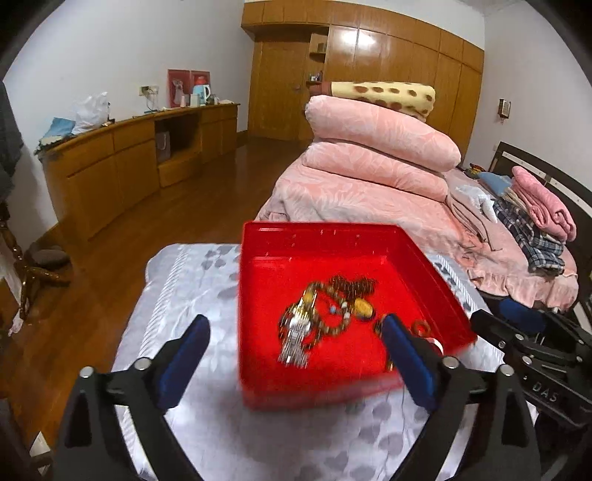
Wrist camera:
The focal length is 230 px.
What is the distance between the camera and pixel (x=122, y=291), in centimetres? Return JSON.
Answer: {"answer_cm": 79.2}
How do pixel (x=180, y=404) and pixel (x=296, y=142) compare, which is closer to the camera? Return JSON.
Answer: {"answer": "pixel (x=180, y=404)"}
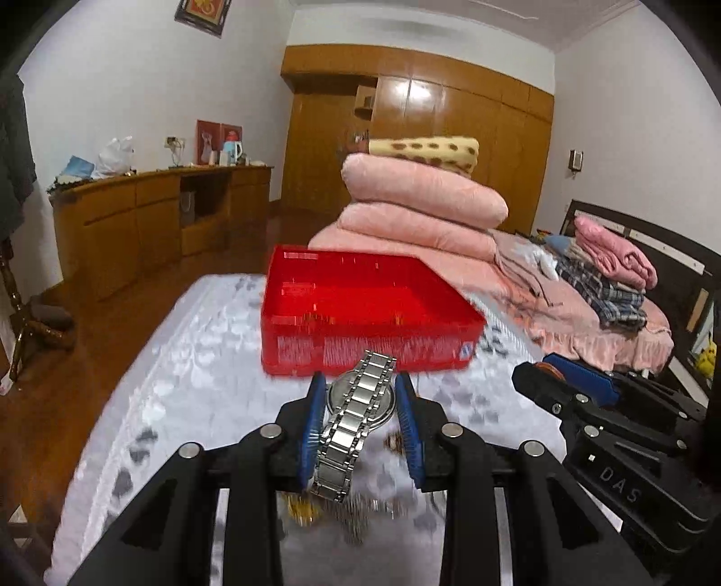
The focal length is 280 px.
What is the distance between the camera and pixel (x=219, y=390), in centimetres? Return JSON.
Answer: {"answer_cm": 23.2}
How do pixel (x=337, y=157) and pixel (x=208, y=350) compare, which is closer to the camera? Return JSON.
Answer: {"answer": "pixel (x=208, y=350)"}
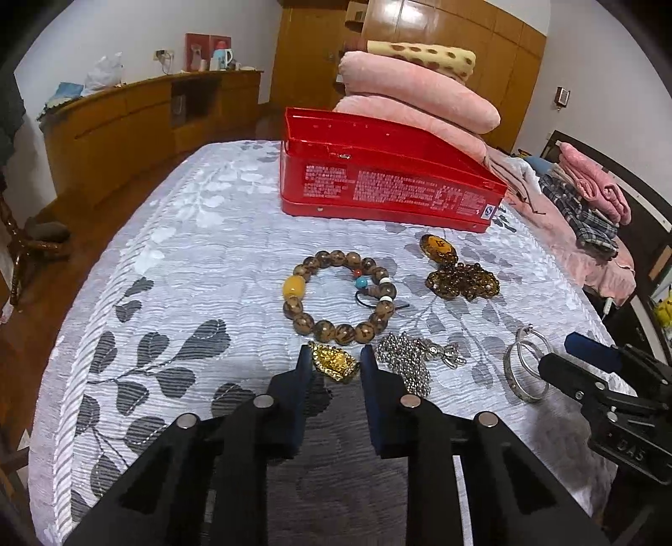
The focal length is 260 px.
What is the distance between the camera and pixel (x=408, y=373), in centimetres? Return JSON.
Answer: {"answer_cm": 12.9}
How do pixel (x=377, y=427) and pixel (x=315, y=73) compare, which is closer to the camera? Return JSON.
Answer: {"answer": "pixel (x=377, y=427)"}
